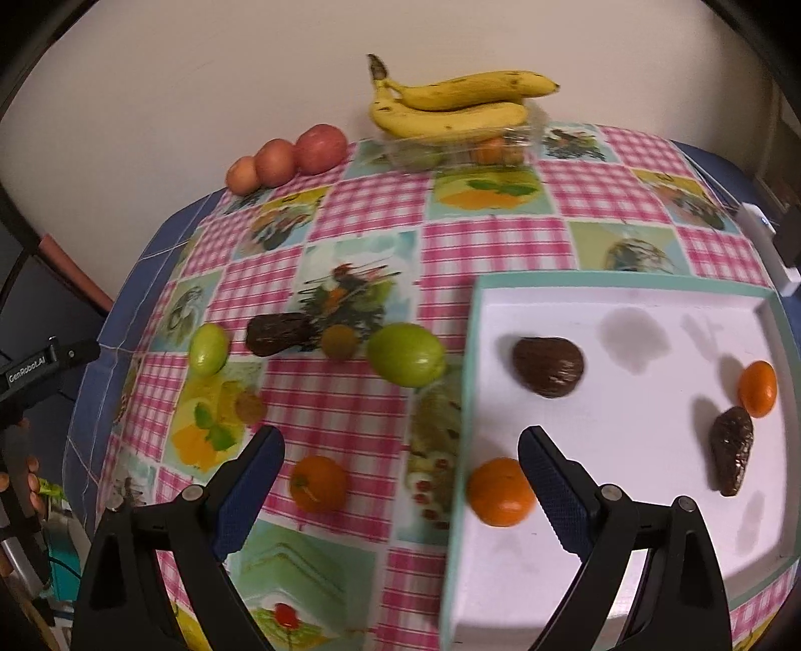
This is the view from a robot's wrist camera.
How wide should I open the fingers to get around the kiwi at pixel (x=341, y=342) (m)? 0.028 meters
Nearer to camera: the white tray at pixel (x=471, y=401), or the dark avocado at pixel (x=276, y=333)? the white tray
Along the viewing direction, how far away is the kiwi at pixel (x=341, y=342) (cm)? 21.1 centimeters
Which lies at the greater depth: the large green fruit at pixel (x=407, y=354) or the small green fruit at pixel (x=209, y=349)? the small green fruit
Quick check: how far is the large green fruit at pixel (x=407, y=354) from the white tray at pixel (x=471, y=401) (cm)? 4.5 centimeters
